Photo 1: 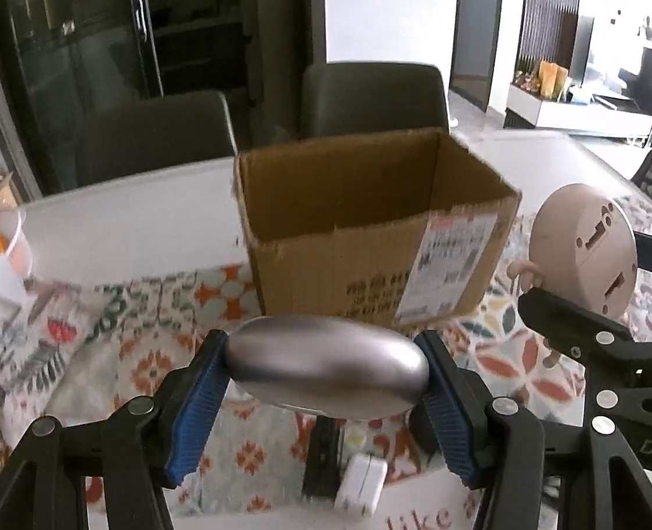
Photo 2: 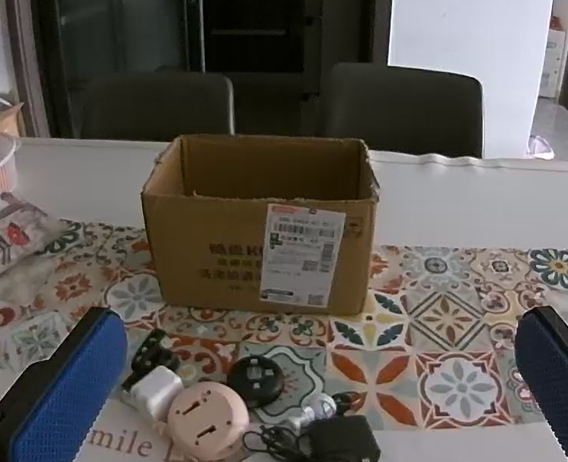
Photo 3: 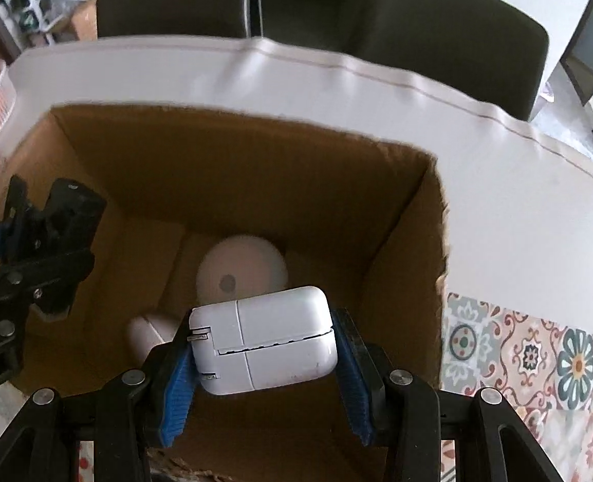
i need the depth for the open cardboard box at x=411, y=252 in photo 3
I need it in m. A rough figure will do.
0.14

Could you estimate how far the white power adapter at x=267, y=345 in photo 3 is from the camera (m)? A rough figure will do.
0.09

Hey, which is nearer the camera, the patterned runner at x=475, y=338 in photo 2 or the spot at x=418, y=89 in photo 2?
patterned runner at x=475, y=338 in photo 2

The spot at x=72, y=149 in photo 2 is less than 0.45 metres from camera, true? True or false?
false

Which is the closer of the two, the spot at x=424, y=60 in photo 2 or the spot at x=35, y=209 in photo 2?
spot at x=35, y=209 in photo 2

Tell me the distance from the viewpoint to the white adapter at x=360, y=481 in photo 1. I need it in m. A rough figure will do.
0.22

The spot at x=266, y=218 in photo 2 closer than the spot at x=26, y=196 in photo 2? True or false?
true

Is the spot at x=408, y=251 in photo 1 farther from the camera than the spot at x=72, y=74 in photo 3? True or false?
false

